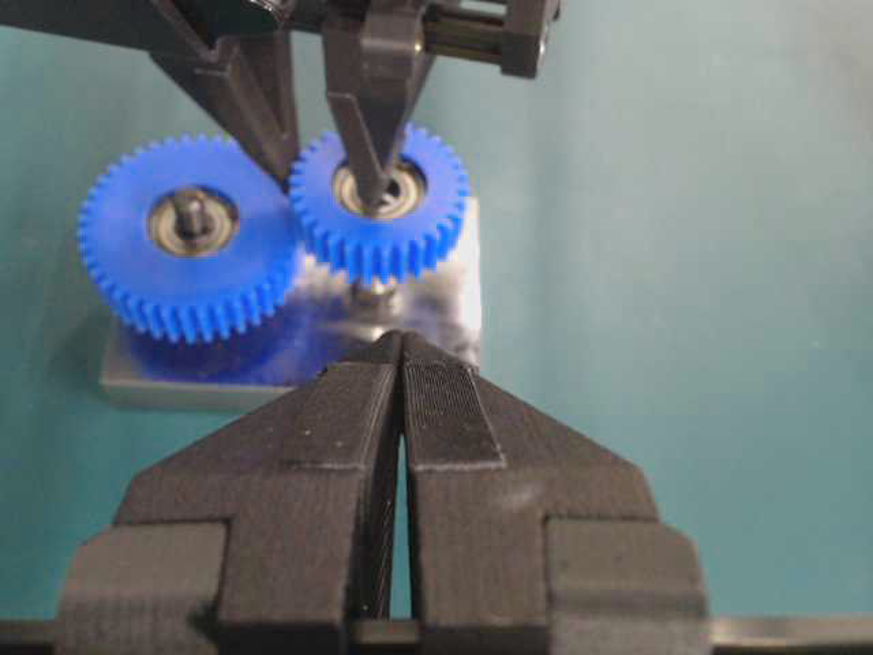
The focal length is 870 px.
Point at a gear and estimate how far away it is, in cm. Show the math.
Pixel: (413, 232)
Edges: (294, 212), (466, 200)
Span in the image = sqrt((466 - 294)^2 + (212 - 200)^2) = 172 px
Actual span ≈ 5.7 cm
Depth = focal length * actual span / span in the image = 870 * 5.7 / 172 = 28.8 cm
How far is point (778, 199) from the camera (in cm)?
41.6
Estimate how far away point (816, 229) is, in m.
0.409
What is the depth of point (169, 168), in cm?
32.9
